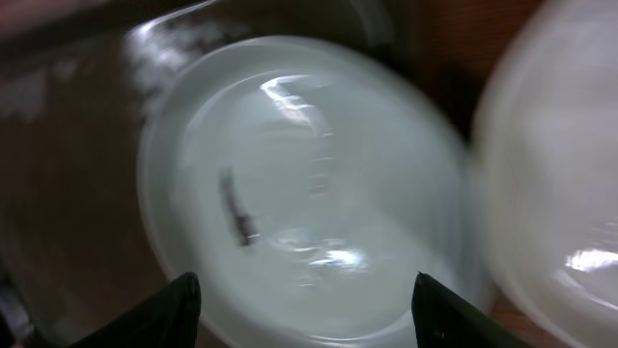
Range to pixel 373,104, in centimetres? about 15.2 cm
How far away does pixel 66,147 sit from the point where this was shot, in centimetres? about 22.7 cm
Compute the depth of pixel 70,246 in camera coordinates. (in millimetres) about 259 mm
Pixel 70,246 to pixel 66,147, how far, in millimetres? about 89 mm
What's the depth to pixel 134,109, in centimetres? about 19.7 cm
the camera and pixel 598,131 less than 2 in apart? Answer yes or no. no
